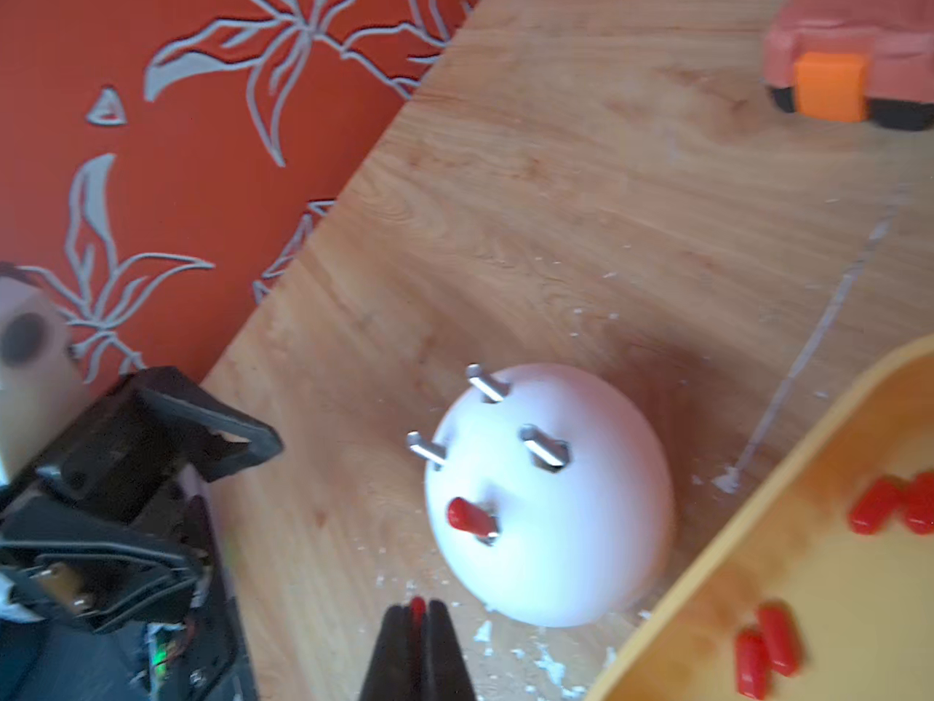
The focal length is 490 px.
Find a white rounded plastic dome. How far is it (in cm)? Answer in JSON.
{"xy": [575, 555], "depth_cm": 19.7}
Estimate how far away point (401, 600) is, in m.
0.348
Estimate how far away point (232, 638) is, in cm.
43.8
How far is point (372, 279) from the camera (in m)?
0.541
